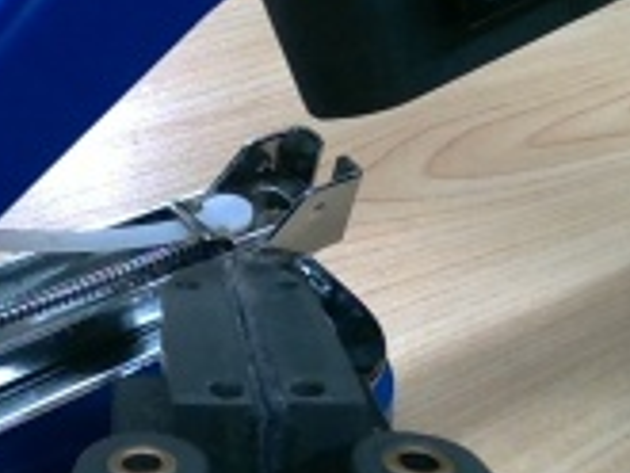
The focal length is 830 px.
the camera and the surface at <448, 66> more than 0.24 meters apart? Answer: nope
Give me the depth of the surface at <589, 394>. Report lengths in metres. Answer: 0.166 meters
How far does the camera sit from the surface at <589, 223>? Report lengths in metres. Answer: 0.217 meters
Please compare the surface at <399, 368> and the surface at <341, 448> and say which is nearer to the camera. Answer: the surface at <341, 448>
